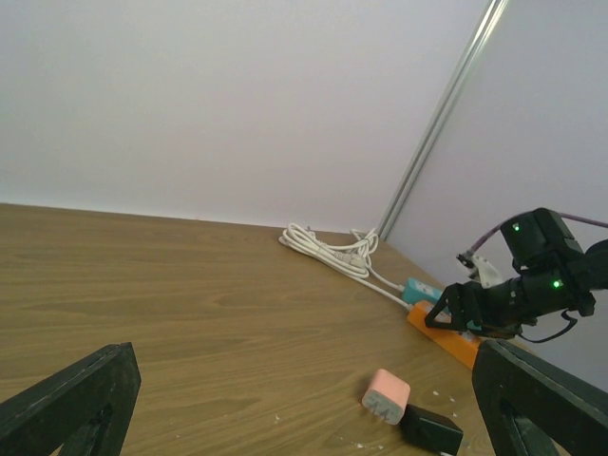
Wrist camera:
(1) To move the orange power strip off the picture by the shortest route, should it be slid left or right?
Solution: right
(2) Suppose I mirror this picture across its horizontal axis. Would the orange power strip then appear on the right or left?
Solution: right
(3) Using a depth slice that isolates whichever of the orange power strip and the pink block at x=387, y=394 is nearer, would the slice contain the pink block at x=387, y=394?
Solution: yes
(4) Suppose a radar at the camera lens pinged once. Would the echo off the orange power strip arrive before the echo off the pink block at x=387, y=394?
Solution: no
